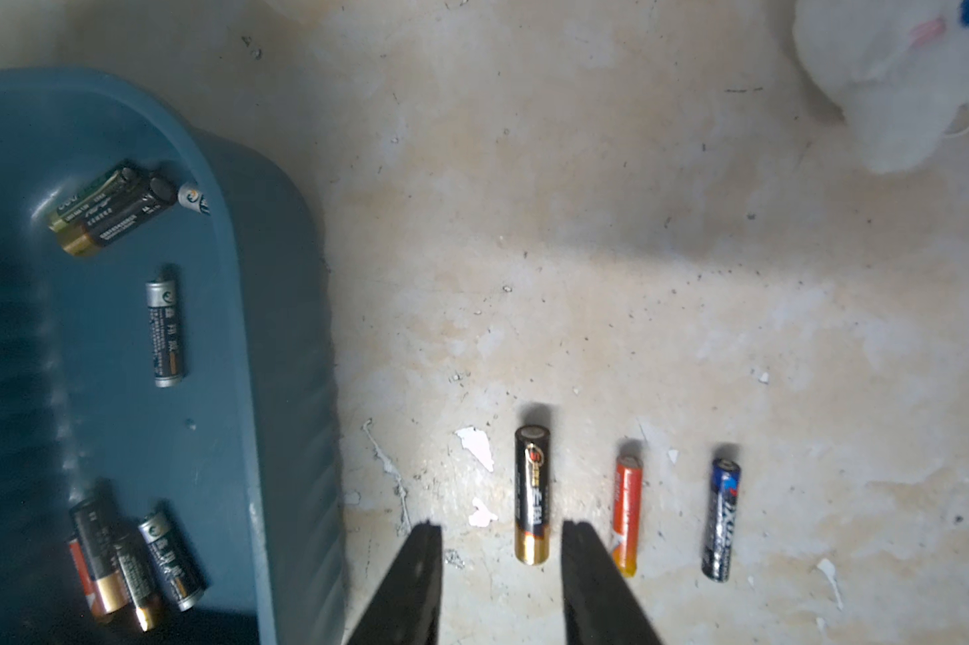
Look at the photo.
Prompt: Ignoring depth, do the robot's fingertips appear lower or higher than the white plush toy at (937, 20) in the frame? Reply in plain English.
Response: The robot's fingertips are lower in the frame.

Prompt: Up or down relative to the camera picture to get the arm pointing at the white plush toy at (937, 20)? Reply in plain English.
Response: Up from the camera's view.

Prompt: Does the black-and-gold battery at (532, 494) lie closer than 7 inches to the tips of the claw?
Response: yes

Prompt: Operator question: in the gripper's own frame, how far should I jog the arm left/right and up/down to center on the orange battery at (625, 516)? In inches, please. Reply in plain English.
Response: In the gripper frame, pointing the fingers straight at the orange battery at (625, 516) calls for a shift of 2.0 inches right and 2.3 inches down.

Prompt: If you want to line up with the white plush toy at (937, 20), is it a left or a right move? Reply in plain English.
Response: The white plush toy at (937, 20)? right.

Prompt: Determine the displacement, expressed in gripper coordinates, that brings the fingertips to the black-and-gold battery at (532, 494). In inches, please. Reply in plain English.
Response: In the gripper's frame, the offset from the fingertips to the black-and-gold battery at (532, 494) is 0.6 inches right, 2.0 inches down and 2.4 inches forward.

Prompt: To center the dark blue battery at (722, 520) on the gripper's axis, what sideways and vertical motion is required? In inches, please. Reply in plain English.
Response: The alignment correction needed for the dark blue battery at (722, 520) in the gripper's frame is 3.3 inches right and 2.2 inches down.

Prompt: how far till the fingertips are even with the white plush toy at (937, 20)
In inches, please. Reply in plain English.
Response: The white plush toy at (937, 20) is 2.8 inches ahead.

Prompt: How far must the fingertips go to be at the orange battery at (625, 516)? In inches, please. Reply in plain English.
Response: Estimated at 3.8 inches.

